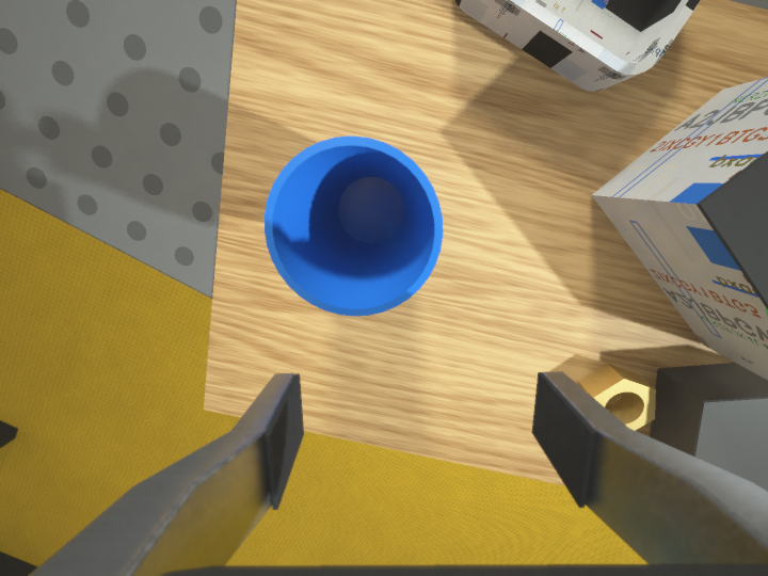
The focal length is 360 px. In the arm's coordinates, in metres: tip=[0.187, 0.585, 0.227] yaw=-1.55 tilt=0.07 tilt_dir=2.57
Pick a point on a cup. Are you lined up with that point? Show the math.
Cup: at (353, 226)
Where the gripper would land: (408, 287)
Offset right in the image ≈ -0.034 m
Offset up in the image ≈ 0.040 m
Image right, in the arm's axes = (cos(yaw), sin(yaw)) = (cos(-1.55), sin(-1.55)) = (0.021, -1.000)
Image up, in the arm's axes = (-sin(yaw), cos(yaw)) = (1.000, 0.021)
Move = offset right × image right + offset up × image up = -0.034 × (0.021, -1.000) + 0.040 × (1.000, 0.021) = (0.039, 0.035) m
Target = tip + move = (0.187, 0.585) + (0.039, 0.035) = (0.226, 0.620) m
Distance to move = √(0.039² + 0.035²) = 0.052 m
Lined up (within 0.02 m)? 0.052 ≥ 0.02, so no
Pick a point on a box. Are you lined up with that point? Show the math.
Box: at (715, 417)
Where the gripper would land: (408, 287)
Offset right in the image ≈ 0.180 m
Offset up in the image ≈ -0.068 m
Image right, in the arm's axes = (cos(yaw), sin(yaw)) = (cos(-1.55), sin(-1.55)) = (0.021, -1.000)
Image up, in the arm's axes = (-sin(yaw), cos(yaw)) = (1.000, 0.021)
Move = offset right × image right + offset up × image up = 0.180 × (0.021, -1.000) + (-0.068) × (1.000, 0.021) = (-0.064, -0.181) m
Target = tip + move = (0.187, 0.585) + (-0.064, -0.181) = (0.123, 0.404) m
Distance to move = √((-0.064)² + (-0.181)²) = 0.192 m
Lined up (within 0.02 m)? 0.192 ≥ 0.02, so no
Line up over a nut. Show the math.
Nut: at (628, 403)
Where the gripper would land: (408, 287)
Offset right in the image ≈ 0.151 m
Offset up in the image ≈ -0.080 m
Image right, in the arm's axes = (cos(yaw), sin(yaw)) = (cos(-1.55), sin(-1.55)) = (0.021, -1.000)
Image up, in the arm's axes = (-sin(yaw), cos(yaw)) = (1.000, 0.021)
Move = offset right × image right + offset up × image up = 0.151 × (0.021, -1.000) + (-0.080) × (1.000, 0.021) = (-0.077, -0.153) m
Target = tip + move = (0.187, 0.585) + (-0.077, -0.153) = (0.110, 0.432) m
Distance to move = √((-0.077)² + (-0.153)²) = 0.171 m
Lined up before the move (within 0.02 m)? 0.171 ≥ 0.02, so no
